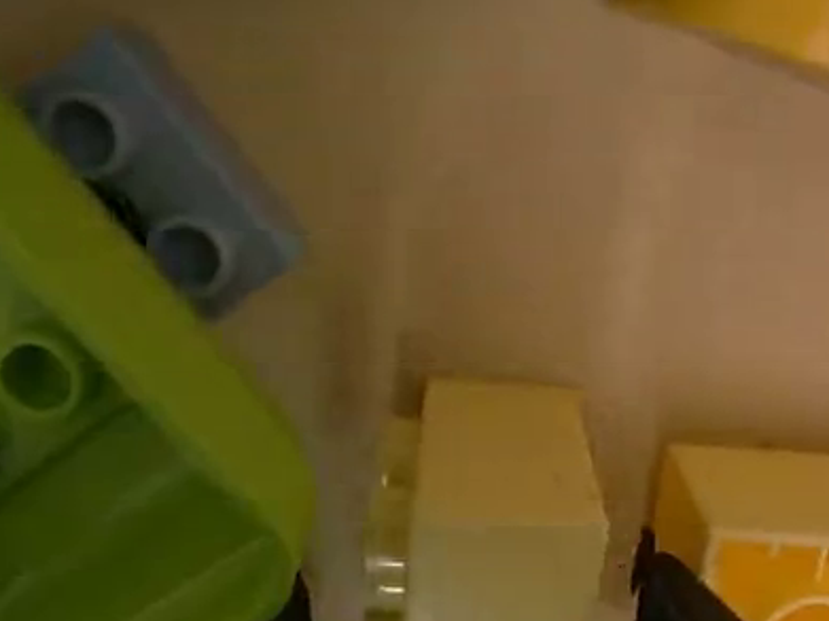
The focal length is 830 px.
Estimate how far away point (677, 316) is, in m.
0.107
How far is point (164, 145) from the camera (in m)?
0.091
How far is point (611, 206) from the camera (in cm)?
10.2
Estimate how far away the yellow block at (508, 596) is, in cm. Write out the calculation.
Physical size ≈ 2.3 cm
Edge pixels: (371, 588), (591, 602)
Apparent size = √((591 - 371)² + (602 - 588)²) = 220 px
Distance = focal length × physical size / apparent size = 830 × 2.3 / 220 = 8.7 cm
